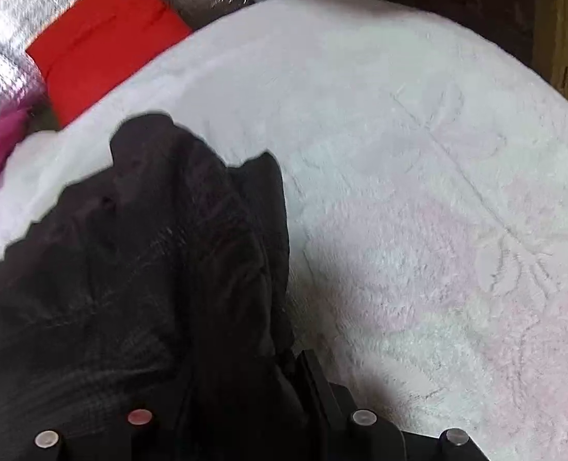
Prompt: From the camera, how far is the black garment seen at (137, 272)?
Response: 14.7 centimeters.

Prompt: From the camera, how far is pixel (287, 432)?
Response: 8.8 centimeters.

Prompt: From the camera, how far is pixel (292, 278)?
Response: 18.2 centimeters.

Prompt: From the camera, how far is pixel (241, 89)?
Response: 31.4 centimeters.

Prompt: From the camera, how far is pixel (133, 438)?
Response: 5.8 centimeters.

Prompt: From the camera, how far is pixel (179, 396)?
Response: 8.3 centimeters.

